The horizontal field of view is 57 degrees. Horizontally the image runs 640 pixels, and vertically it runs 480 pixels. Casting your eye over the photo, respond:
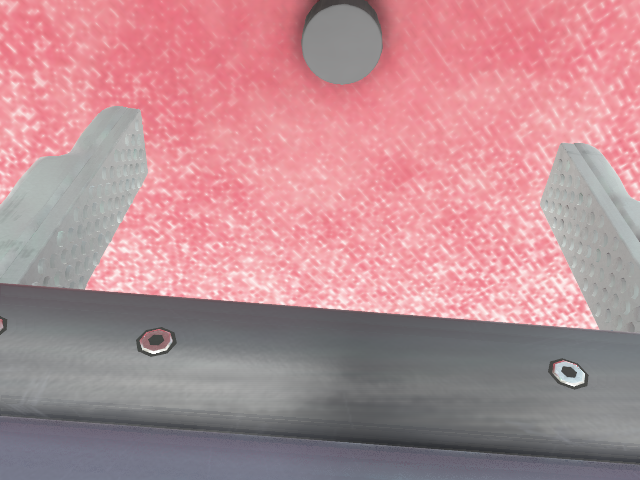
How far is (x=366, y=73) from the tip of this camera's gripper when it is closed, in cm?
13.7

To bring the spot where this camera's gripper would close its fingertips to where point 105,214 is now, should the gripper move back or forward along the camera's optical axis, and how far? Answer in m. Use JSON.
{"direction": "back", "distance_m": 0.026}

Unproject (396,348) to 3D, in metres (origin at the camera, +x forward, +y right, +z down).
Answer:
(0.074, 0.010, 0.014)

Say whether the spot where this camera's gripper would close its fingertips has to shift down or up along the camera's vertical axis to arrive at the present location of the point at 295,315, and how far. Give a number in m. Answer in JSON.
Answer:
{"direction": "down", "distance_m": 0.032}

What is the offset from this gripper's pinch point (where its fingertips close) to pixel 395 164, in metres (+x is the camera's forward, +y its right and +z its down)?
(0.175, 0.036, -0.021)

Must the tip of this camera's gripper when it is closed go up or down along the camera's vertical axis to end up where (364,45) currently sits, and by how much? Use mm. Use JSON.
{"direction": "up", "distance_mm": 69}

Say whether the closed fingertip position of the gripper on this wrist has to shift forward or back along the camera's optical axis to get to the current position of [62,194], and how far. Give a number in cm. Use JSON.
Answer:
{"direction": "back", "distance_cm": 4.2}

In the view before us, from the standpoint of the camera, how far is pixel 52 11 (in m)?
0.292

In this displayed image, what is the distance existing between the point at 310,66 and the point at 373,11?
39mm

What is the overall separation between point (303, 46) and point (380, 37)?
3.6 centimetres

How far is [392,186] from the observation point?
346 mm

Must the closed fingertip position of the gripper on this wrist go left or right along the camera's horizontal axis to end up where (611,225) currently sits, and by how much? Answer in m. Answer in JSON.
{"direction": "right", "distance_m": 0.054}

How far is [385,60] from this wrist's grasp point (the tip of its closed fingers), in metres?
0.158

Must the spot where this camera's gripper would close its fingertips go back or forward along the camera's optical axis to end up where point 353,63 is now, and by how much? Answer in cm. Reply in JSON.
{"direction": "forward", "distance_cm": 12.1}

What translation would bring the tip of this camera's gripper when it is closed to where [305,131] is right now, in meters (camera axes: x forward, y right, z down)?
(0.164, -0.016, -0.037)

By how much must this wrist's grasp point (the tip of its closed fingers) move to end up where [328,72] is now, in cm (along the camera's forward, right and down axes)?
(12.4, -0.3, -5.8)

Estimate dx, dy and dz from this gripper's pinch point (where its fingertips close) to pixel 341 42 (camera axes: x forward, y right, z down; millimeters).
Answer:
(115, 3, -70)

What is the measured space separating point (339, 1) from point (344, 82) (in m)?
0.037

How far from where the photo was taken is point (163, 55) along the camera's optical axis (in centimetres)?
30.3

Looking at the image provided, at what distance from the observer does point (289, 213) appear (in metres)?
0.359
